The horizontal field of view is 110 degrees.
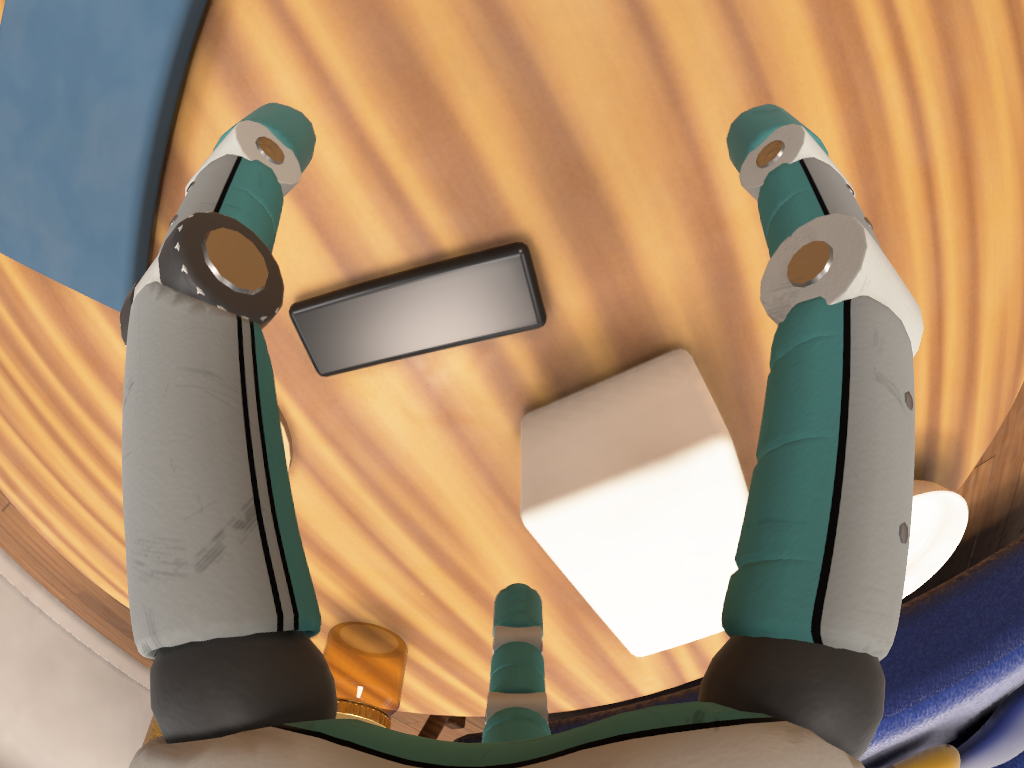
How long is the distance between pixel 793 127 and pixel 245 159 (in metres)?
0.094

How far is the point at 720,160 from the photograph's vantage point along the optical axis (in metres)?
0.238

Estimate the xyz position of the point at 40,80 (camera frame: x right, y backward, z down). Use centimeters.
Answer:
(-26.1, -17.6, -16.8)

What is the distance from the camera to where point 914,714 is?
2.764 ft

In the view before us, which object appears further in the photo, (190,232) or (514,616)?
(514,616)

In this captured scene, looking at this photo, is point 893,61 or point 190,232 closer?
point 190,232

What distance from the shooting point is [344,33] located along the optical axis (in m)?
0.205

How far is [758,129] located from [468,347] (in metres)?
0.229

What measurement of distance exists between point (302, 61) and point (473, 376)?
199 millimetres

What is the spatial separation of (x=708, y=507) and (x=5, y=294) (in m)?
0.508

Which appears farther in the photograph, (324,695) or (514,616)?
(514,616)

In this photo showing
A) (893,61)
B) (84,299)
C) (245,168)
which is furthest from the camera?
(84,299)

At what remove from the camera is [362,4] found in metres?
0.198

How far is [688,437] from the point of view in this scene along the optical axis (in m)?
0.235

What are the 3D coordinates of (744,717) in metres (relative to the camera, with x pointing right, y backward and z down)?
(0.018, -0.032, 0.025)

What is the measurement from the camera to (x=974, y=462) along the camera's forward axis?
1.165 feet

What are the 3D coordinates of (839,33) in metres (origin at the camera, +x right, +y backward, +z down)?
(0.167, -0.193, -0.178)

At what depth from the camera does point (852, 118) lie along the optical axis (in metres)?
0.217

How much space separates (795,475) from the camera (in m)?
0.046

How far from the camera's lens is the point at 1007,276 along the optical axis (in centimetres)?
25.7

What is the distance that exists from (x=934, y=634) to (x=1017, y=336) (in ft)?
3.723

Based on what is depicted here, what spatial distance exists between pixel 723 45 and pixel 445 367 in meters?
0.232

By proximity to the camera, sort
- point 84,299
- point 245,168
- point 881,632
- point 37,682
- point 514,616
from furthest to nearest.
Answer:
point 37,682
point 84,299
point 514,616
point 245,168
point 881,632
